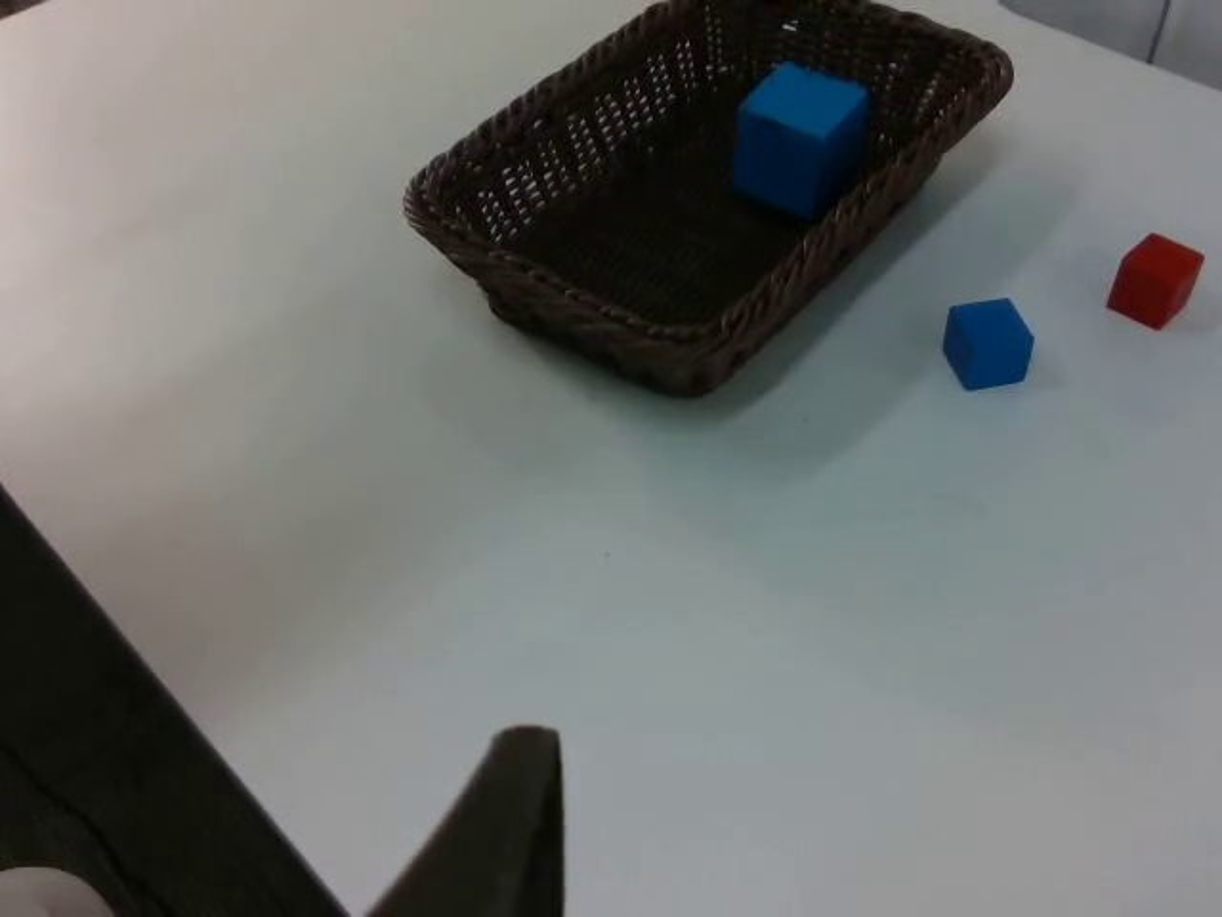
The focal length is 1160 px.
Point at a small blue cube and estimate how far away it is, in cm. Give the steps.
Location: (804, 123)
Endpoints: (737, 122), (861, 160)
Span in the image = √((861 − 737)² + (160 − 122)²) = 130 px
Real span ≈ 7.2 cm
Depth = focal length × real span / span in the image = 1160 × 7.2 / 130 = 64.2 cm
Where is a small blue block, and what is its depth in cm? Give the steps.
Location: (990, 342)
Endpoints: (943, 350), (1032, 338)
Span in the image = √((1032 − 943)² + (350 − 338)²) = 90 px
Real span ≈ 4.1 cm
Depth = focal length × real span / span in the image = 1160 × 4.1 / 90 = 52.8 cm
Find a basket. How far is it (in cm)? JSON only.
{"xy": [587, 205], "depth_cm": 64.3}
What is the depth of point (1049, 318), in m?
0.58
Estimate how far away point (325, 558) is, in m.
0.50
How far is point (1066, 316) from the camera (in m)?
0.58
